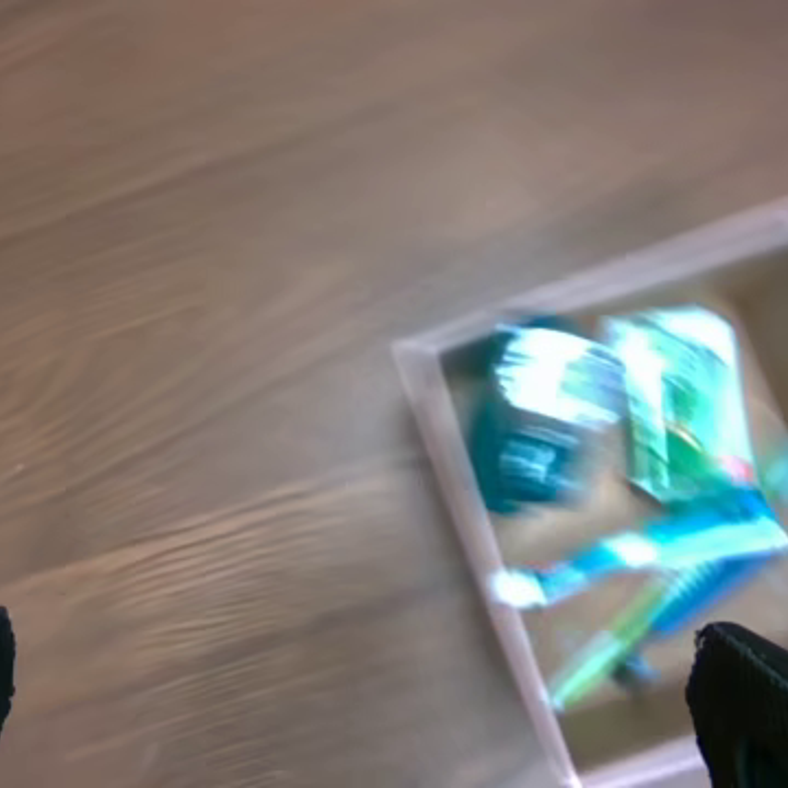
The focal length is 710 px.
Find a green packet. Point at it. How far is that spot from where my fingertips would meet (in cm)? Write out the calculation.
Where the fingertips would meet: pixel (340, 647), depth ≈ 9.5 cm
Green packet: pixel (675, 346), depth ≈ 36.4 cm
Ahead = object depth − fingertip depth = 36.4 − 9.5 = 26.9 cm
Right of the fingertips ≈ 16.9 cm
Down from the fingertips ≈ -5.9 cm
Total distance = √(ahead² + right² + down²) = √(26.9² + 16.9² + (-5.9)²) = 32.3 cm
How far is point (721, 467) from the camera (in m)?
0.352
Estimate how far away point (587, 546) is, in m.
0.376
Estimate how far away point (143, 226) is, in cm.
44.1
